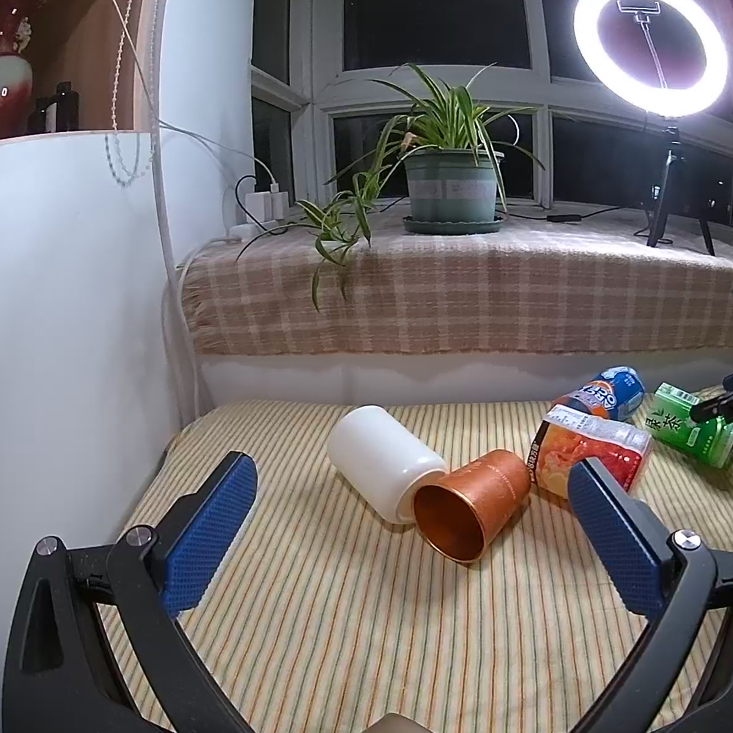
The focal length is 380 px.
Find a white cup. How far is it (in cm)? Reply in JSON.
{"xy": [384, 462], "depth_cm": 28.5}
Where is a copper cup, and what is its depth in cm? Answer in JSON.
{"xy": [459, 520], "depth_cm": 28.9}
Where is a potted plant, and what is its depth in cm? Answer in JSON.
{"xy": [442, 142], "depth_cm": 43.9}
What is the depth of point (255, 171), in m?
0.657
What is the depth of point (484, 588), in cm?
23.4
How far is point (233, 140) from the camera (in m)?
0.542
